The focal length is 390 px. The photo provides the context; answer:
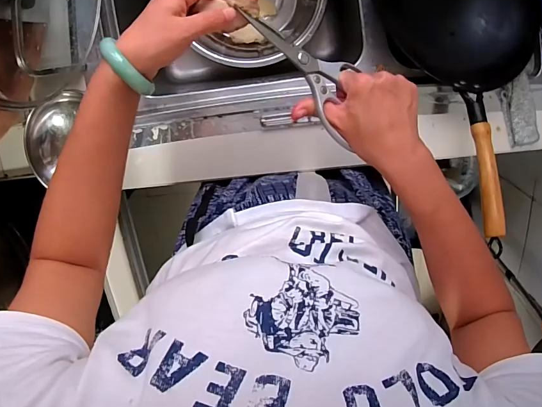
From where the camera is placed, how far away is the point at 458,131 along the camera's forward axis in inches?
22.34

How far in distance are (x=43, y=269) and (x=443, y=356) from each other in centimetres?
35.1

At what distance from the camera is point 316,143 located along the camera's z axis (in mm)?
598

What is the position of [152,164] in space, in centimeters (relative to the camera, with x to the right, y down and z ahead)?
(-18.3, -6.0, 59.1)

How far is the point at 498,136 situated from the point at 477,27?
185 millimetres

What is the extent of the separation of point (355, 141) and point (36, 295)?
338 mm

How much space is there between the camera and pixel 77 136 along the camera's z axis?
31.3cm

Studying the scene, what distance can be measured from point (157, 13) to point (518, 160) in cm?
105.9

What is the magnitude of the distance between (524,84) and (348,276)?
495 mm

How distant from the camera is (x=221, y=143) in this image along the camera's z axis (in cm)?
58.4

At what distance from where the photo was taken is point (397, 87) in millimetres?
361

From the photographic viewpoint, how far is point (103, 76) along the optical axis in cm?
29.9

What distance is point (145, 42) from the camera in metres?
0.291

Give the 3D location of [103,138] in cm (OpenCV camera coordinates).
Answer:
(-14.5, -5.7, 31.8)

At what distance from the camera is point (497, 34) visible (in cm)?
54.1

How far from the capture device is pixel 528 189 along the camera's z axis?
94.2cm

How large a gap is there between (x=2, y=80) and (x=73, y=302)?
30.7 cm

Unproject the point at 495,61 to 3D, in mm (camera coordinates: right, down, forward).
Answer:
(362, -209, 514)
